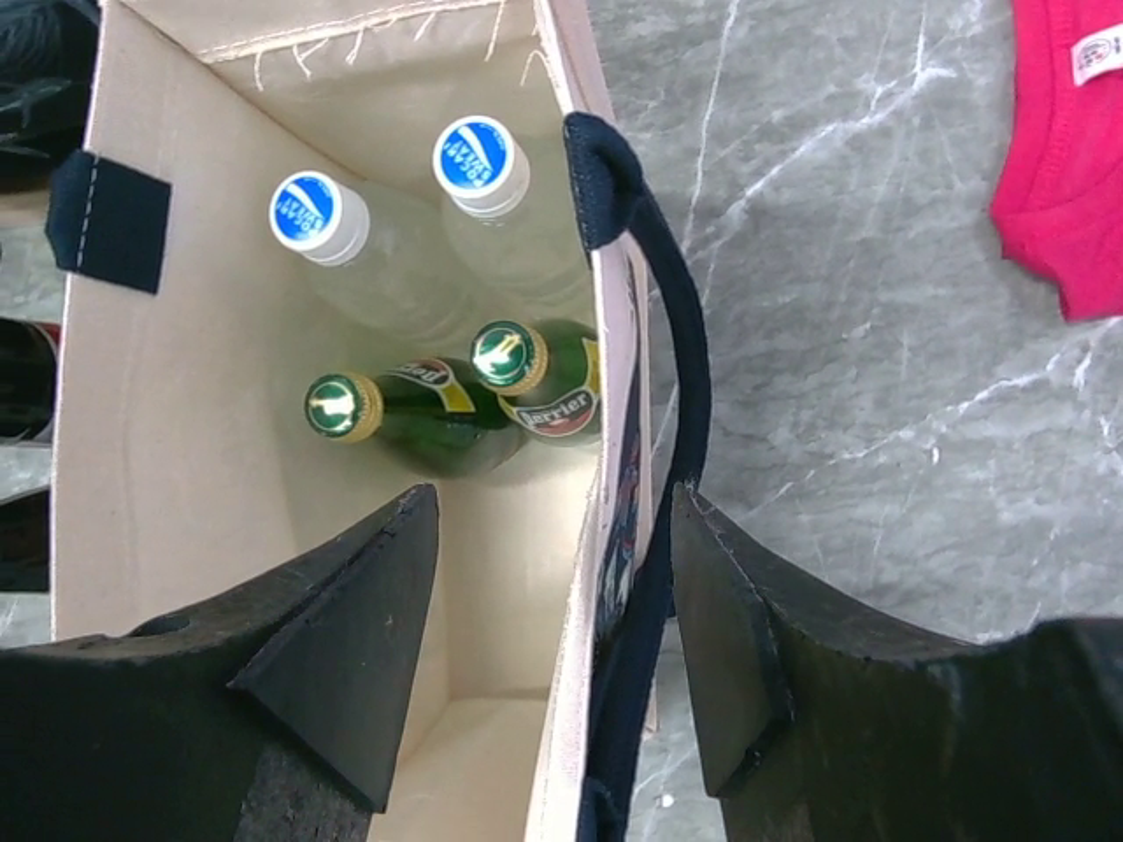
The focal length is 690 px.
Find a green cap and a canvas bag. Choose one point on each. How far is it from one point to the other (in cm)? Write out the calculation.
Green cap: at (509, 349), depth ≈ 25.5 cm
Canvas bag: at (193, 481), depth ≈ 25.5 cm
Difference in the image plane ≈ 12.8 cm
Depth difference = 25.5 - 25.5 = 0.0 cm
Distance = sqrt(difference in the image plane^2 + depth difference^2) = sqrt(12.8^2 + 0.0^2) = 12.8 cm
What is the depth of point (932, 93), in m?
0.410
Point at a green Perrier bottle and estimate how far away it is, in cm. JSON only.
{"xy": [539, 367], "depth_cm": 26.1}
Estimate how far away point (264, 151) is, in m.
0.272
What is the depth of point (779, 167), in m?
0.425
